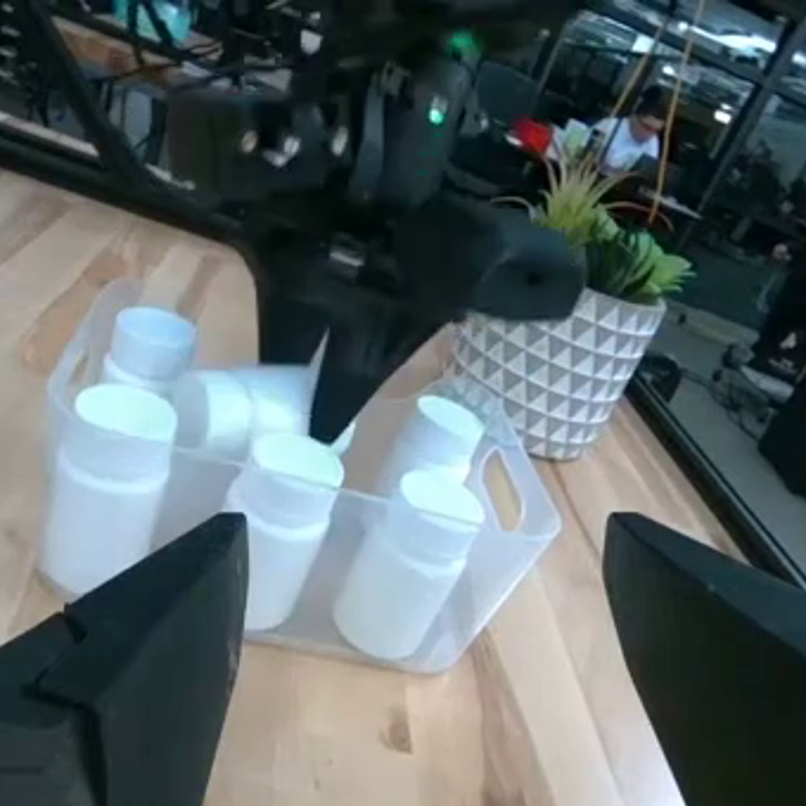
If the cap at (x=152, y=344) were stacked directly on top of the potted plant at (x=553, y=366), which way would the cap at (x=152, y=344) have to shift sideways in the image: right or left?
right
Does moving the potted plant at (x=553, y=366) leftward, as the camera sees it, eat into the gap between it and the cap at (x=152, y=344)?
yes
